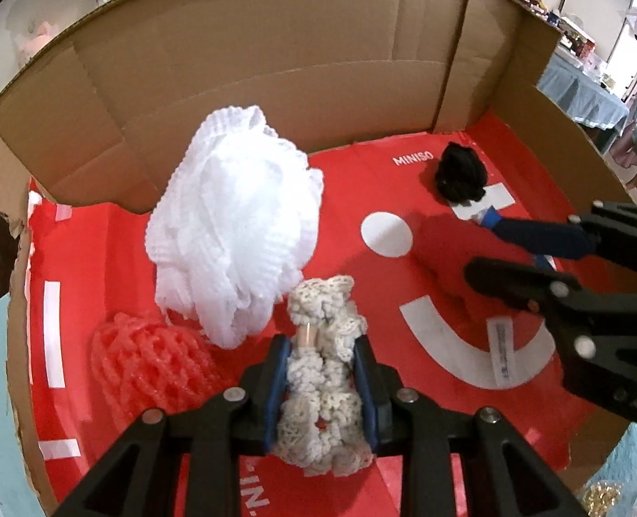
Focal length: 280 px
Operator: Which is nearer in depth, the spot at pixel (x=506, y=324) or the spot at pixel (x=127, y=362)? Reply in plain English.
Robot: The spot at pixel (x=127, y=362).
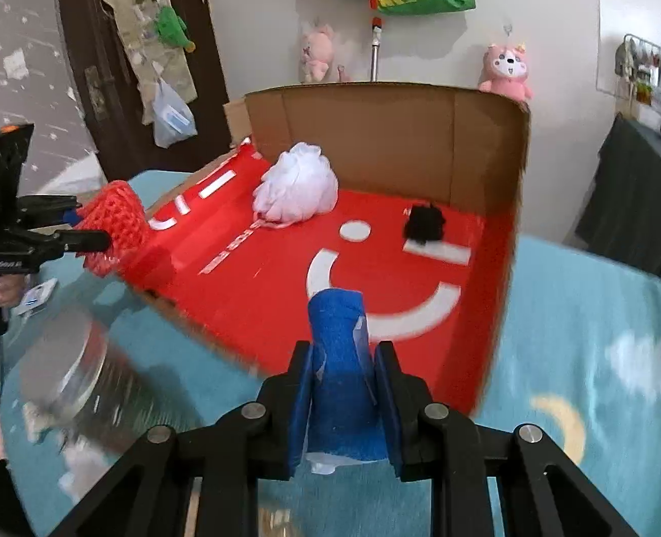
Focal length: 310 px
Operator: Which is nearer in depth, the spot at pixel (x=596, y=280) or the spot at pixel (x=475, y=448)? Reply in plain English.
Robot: The spot at pixel (x=475, y=448).
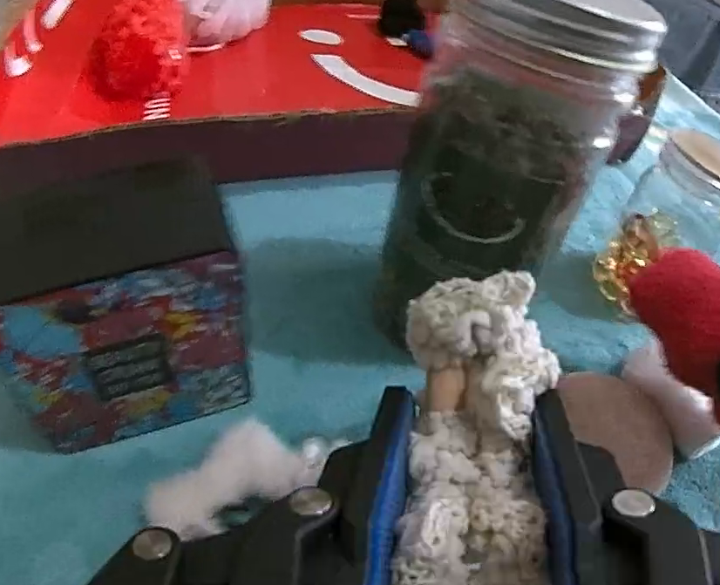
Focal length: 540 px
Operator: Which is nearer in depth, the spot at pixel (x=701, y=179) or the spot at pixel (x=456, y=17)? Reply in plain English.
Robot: The spot at pixel (x=456, y=17).
